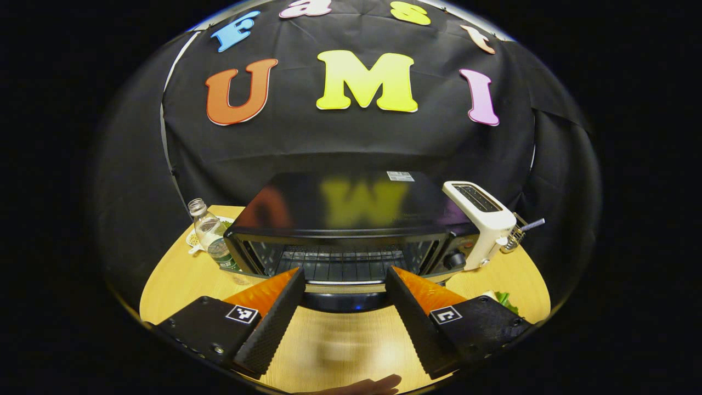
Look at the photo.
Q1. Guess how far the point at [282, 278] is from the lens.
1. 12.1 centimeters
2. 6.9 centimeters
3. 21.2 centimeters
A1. 1.

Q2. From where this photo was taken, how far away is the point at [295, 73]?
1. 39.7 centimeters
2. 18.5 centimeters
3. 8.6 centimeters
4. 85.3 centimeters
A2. 1.

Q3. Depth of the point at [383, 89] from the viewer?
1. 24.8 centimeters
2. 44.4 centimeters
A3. 2.

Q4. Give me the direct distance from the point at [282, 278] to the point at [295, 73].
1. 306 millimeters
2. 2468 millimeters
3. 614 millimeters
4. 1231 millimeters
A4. 3.

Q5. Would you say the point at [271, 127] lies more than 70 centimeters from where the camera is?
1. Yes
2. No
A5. 2.

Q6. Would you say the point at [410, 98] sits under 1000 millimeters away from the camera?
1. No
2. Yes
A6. 2.

